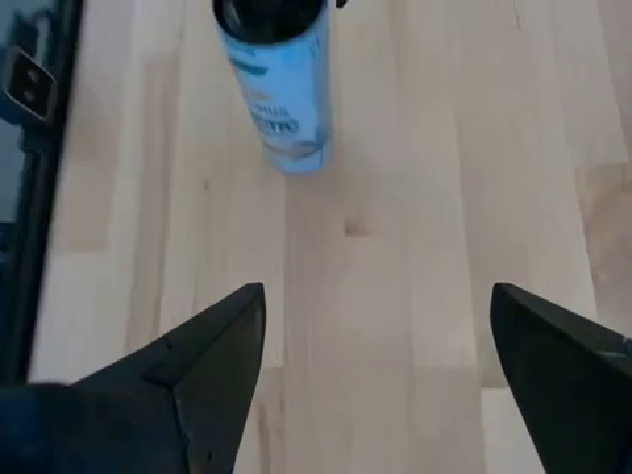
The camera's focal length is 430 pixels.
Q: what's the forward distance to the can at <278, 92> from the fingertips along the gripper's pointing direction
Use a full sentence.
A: To be level with the can at <278, 92>, the gripper must still advance 150 millimetres.
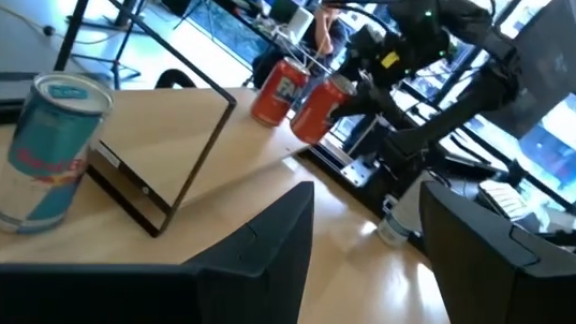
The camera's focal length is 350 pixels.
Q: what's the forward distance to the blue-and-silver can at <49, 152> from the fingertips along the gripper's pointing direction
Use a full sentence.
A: To be level with the blue-and-silver can at <49, 152>, the gripper must still advance 141 millimetres.
